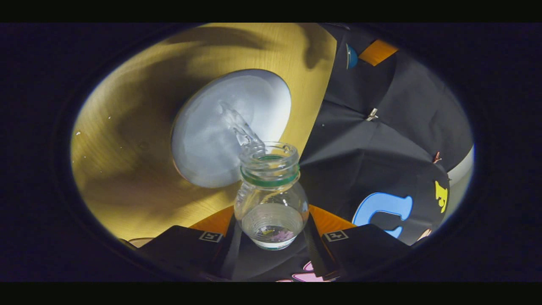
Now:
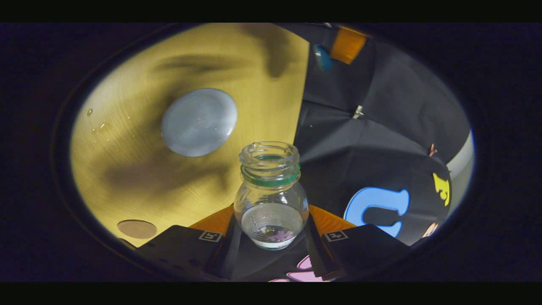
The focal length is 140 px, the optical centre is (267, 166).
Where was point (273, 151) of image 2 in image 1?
moved
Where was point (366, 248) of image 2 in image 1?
on the gripper
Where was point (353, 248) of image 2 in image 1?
on the gripper
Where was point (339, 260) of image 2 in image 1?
on the gripper
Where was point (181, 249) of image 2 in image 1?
on the gripper
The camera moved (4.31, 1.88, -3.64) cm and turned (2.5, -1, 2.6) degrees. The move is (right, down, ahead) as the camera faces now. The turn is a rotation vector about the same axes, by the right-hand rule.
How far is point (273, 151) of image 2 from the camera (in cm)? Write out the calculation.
In image 1: it moved, so can't triangulate
Depth ≈ 10.0 cm
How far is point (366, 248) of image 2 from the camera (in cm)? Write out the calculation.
In image 1: it moves with the camera, so can't triangulate
Depth ≈ 5.1 cm
